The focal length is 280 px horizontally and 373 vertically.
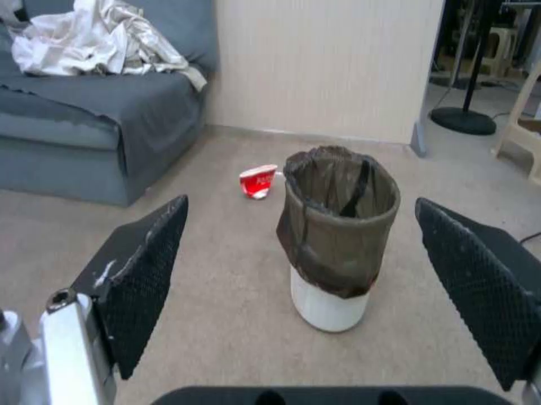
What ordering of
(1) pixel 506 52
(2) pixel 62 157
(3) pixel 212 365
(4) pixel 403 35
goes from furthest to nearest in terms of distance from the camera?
(1) pixel 506 52
(4) pixel 403 35
(2) pixel 62 157
(3) pixel 212 365

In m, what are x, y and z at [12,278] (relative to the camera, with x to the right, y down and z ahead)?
(-0.648, 0.136, 0.681)

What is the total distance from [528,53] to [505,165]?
3512mm

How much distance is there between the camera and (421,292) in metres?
0.732

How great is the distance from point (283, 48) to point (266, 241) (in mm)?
896

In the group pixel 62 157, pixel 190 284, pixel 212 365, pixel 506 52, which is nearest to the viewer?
pixel 212 365

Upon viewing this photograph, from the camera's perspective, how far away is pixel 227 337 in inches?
23.58

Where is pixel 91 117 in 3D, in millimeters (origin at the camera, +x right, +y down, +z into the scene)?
(-548, -200, 827)

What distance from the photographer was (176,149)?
47.27 inches

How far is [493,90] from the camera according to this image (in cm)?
284.4

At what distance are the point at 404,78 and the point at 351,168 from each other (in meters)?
0.969

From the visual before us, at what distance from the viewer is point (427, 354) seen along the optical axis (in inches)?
23.46

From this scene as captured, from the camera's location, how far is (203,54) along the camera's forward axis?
4.487 ft

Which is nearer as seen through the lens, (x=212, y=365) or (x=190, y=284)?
(x=212, y=365)

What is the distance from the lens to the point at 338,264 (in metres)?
0.551

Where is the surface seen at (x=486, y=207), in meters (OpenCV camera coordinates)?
(0.844, 0.005, 1.090)

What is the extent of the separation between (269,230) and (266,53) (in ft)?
2.775

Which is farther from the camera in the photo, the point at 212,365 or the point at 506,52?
the point at 506,52

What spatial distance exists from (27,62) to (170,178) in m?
0.577

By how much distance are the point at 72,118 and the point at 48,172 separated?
0.220 meters

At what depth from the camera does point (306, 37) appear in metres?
1.399

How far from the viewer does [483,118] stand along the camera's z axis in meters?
1.872
